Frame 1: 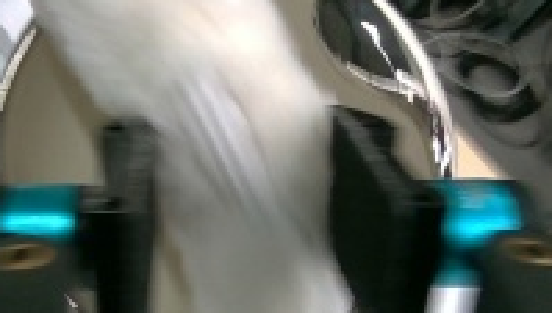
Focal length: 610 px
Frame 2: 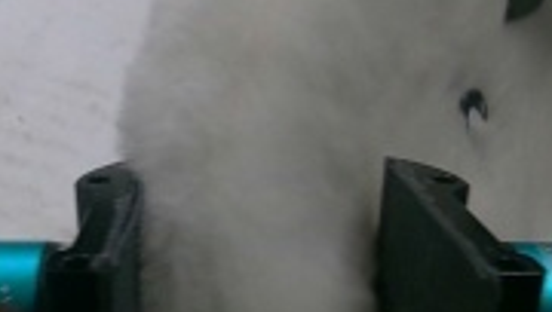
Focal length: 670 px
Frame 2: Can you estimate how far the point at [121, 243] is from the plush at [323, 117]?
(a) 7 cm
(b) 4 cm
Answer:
b
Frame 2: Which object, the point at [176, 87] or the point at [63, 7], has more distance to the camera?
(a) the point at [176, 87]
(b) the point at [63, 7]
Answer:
b
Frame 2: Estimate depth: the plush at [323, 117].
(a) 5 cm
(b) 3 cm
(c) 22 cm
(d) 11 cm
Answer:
d
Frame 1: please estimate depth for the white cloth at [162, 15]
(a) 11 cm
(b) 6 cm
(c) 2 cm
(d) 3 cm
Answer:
a
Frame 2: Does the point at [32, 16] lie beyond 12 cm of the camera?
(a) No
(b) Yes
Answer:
b
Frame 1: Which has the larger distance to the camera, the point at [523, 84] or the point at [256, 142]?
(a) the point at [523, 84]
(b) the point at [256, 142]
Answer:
a
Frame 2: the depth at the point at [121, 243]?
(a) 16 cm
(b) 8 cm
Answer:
b
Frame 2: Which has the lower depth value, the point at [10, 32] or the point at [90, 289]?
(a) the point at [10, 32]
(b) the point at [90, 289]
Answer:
b
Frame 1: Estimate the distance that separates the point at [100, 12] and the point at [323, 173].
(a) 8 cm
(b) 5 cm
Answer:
b
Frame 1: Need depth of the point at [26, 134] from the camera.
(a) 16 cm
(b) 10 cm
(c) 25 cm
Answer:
a
